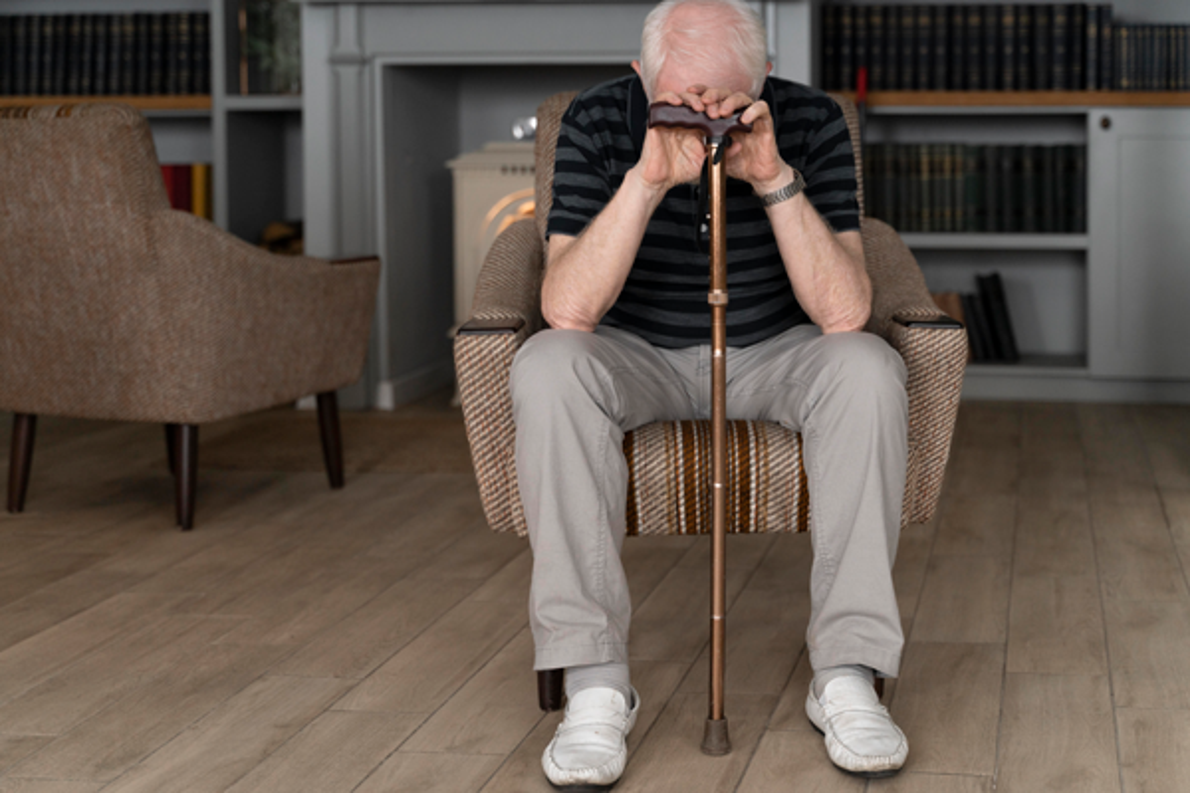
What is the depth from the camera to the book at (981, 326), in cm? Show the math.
Edges: (972, 292), (985, 361)
True size across the view: about 21.3 cm
Size in the image = sqrt((985 - 972)^2 + (361 - 292)^2) = 70 px
Focal length: about 1370 px
Depth = focal length * true size / size in the image = 1370 * 21.3 / 70 = 416.9 cm
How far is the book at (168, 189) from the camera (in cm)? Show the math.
Edges: (167, 164), (172, 208)
True size across the view: about 14.0 cm
Size in the image = sqrt((172 - 167)^2 + (208 - 164)^2) = 44 px
Depth = focal length * true size / size in the image = 1370 * 14.0 / 44 = 435.9 cm
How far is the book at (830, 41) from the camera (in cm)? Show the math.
Edges: (831, 3), (831, 90)
True size across the view: about 26.1 cm
Size in the image = 90 - 3 = 87 px
Depth = focal length * true size / size in the image = 1370 * 26.1 / 87 = 411.0 cm
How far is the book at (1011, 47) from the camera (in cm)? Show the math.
Edges: (1012, 4), (1012, 90)
True size across the view: about 24.9 cm
Size in the image = 90 - 4 = 86 px
Depth = focal length * true size / size in the image = 1370 * 24.9 / 86 = 396.7 cm
